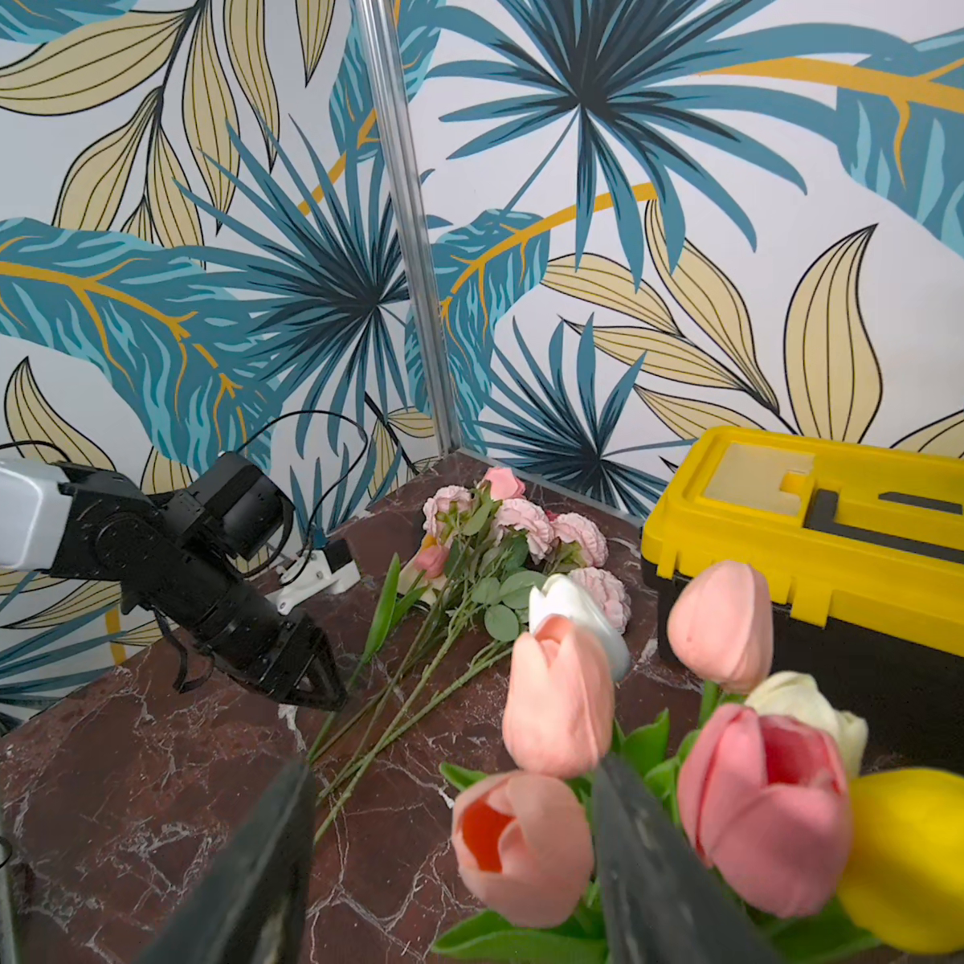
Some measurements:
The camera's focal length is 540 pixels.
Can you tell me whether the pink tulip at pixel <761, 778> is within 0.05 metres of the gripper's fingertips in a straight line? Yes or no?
no
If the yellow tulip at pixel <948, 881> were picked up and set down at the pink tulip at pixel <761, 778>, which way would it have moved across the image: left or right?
left
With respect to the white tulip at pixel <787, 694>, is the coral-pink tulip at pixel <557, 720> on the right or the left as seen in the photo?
left
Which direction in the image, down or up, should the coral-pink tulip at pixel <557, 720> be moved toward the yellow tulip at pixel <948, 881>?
down
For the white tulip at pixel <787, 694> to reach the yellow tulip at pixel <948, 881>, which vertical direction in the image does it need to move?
down
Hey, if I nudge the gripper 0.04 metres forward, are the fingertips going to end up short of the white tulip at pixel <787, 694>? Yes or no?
yes
